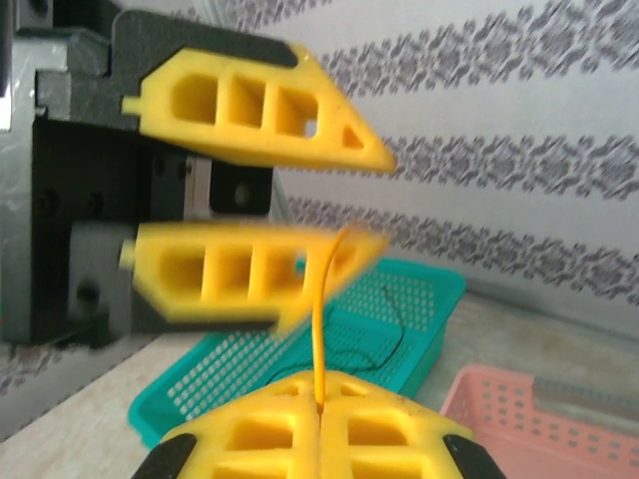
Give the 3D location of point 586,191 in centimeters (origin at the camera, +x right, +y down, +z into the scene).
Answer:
(30.0, -5.9, 43.7)

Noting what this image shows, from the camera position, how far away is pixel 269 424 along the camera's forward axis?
0.07 metres

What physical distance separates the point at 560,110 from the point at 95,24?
0.46m

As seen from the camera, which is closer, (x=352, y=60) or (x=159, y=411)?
(x=159, y=411)

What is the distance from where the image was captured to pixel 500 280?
582 mm

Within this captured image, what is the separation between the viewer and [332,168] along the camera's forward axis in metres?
0.10

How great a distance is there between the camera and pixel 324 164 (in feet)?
0.33

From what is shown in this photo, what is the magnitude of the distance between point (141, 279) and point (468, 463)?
0.237 ft

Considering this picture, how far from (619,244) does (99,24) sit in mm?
526

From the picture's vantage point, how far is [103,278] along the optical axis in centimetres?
8.9

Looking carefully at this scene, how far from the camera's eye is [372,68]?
56.1 centimetres

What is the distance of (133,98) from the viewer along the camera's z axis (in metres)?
0.08

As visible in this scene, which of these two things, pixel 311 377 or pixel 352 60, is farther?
pixel 352 60

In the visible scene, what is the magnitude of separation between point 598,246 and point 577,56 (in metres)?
0.21

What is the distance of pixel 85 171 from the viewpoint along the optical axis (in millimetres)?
96

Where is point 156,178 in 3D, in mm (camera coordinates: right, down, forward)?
(-52, -21, 123)

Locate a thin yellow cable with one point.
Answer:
(319, 318)

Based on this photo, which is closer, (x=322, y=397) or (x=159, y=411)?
(x=322, y=397)
